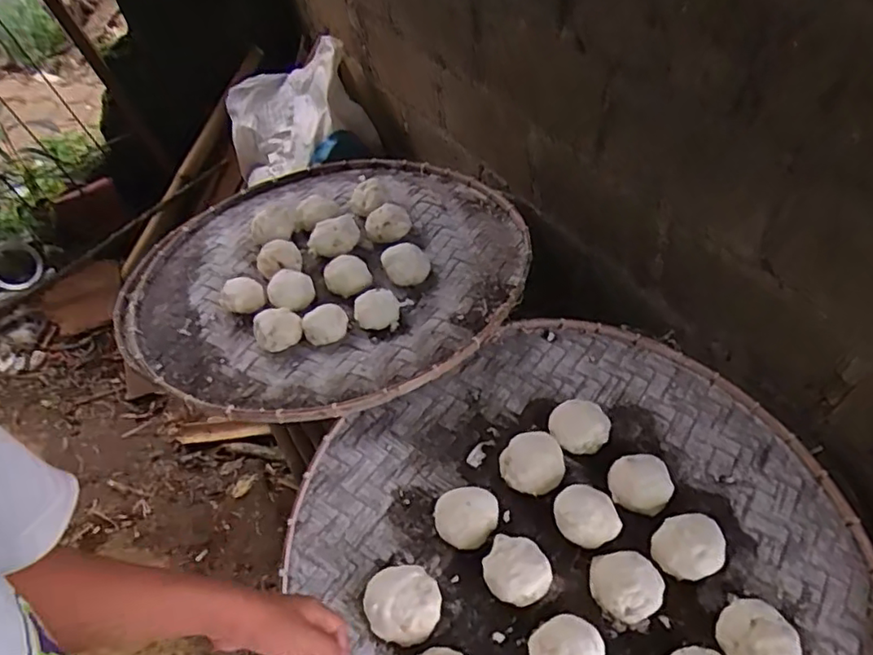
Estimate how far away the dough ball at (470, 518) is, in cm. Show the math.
Edges: (432, 516), (499, 516)
Real size ≈ 8.6 cm
Size in the image = 499 − 432 = 67 px
Focal length ≈ 600 px
Depth = focal length × real size / size in the image = 600 × 8.6 / 67 = 77.0 cm
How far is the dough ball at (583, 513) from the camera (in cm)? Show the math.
Edges: (554, 516), (619, 516)
Real size ≈ 8.4 cm
Size in the image = 619 − 554 = 65 px
Depth = focal length × real size / size in the image = 600 × 8.4 / 65 = 77.5 cm
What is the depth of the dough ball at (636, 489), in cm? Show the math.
Edges: (607, 484), (674, 485)
Real size ≈ 9.0 cm
Size in the image = √((674 − 607)² + (485 − 484)²) = 67 px
Depth = focal length × real size / size in the image = 600 × 9.0 / 67 = 80.6 cm
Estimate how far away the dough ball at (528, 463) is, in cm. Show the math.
Edges: (498, 463), (565, 463)
Real size ≈ 9.1 cm
Size in the image = 565 − 498 = 67 px
Depth = focal length × real size / size in the image = 600 × 9.1 / 67 = 81.5 cm
